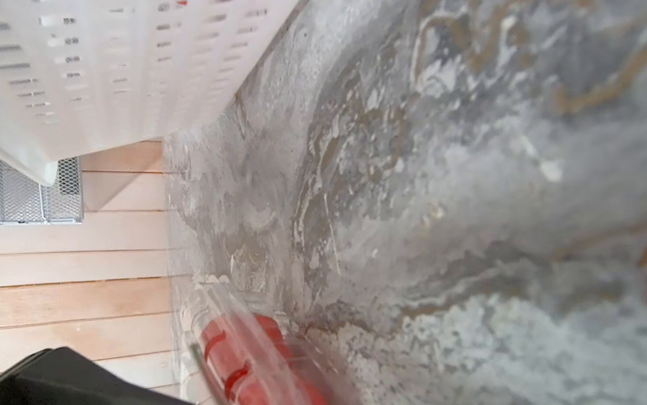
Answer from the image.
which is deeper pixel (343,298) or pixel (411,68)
pixel (343,298)
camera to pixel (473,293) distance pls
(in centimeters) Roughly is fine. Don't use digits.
eight centimetres
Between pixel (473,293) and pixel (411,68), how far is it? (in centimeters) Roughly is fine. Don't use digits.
five centimetres
